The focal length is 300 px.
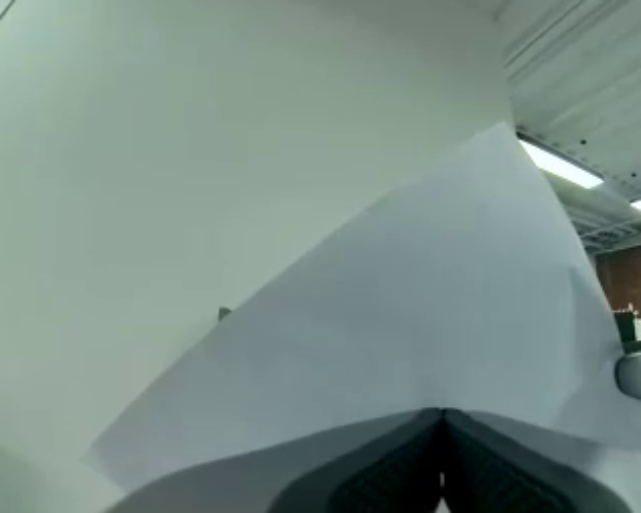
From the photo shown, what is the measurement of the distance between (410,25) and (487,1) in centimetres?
60.9

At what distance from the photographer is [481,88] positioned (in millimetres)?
1058

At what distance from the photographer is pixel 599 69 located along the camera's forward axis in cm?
122.2

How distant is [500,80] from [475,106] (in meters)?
0.296

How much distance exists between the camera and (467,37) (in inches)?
43.88

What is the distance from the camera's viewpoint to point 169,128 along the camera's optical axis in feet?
2.517

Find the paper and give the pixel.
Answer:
(382, 325)

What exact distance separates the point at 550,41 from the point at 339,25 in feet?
4.318

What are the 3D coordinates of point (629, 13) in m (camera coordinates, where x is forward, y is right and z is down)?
(0.802, 1.472, -1.393)

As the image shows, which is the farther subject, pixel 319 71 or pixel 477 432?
pixel 319 71

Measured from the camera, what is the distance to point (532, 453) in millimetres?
57

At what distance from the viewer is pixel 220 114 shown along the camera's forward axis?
0.800 m

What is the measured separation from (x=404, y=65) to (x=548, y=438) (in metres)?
1.194

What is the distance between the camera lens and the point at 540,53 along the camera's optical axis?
1.310 metres

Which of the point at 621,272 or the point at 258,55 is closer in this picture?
the point at 258,55

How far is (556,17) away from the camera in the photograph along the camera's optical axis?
1052 millimetres

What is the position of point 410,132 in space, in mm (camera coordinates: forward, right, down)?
(916, 267, -403)

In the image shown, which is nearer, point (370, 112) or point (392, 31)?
point (370, 112)
